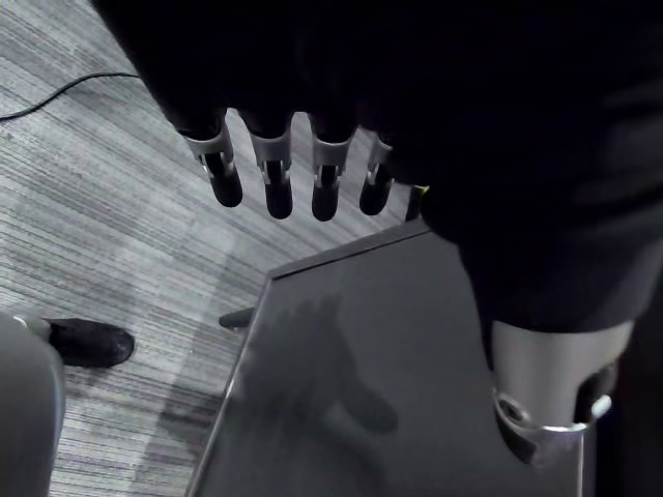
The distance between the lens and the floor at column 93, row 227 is 540mm.
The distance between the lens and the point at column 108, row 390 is 512mm.
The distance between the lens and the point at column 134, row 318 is 550mm.
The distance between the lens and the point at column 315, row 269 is 341mm.
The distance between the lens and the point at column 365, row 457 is 201mm.
